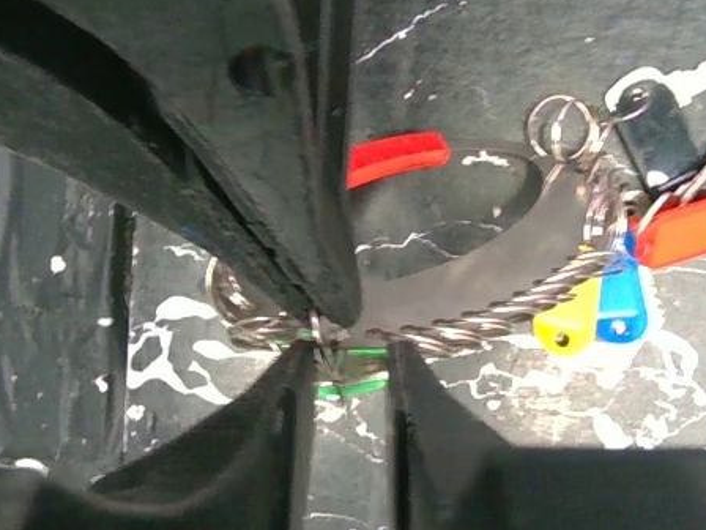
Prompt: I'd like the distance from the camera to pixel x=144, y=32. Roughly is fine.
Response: Around 7 centimeters

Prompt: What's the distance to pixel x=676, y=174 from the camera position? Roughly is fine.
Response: Around 24 centimeters

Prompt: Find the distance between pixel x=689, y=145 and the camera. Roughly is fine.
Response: Around 23 centimeters

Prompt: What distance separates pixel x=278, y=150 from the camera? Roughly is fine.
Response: Around 10 centimeters

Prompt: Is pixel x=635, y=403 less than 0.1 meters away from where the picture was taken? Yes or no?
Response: No

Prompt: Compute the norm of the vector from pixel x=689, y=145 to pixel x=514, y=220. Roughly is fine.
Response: Around 7 centimeters

